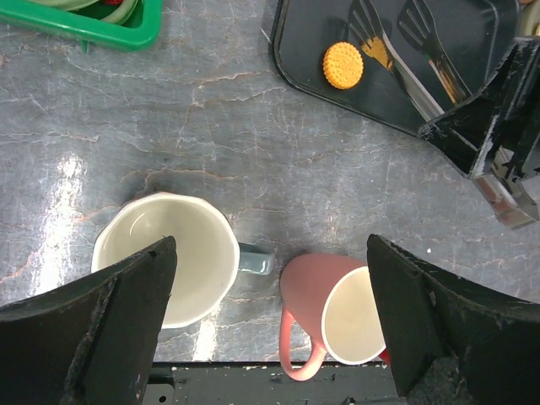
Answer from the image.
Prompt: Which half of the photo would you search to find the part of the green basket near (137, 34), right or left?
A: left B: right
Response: A

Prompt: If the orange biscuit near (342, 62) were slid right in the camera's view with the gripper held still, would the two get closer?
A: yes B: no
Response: B

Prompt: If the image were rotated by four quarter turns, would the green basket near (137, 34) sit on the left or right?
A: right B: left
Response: B

